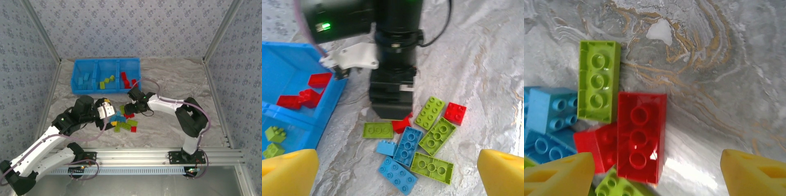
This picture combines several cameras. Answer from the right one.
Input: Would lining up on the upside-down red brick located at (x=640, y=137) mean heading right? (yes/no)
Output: No
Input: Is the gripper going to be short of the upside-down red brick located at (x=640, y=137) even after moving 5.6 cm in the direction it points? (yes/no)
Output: No
